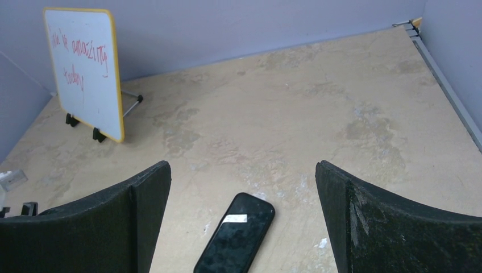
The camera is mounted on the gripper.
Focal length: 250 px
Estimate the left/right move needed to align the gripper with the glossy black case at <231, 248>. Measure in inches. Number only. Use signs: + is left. 0.8
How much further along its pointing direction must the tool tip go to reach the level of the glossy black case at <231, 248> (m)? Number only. 0.023
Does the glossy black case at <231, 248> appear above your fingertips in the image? no
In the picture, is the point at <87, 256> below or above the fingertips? below
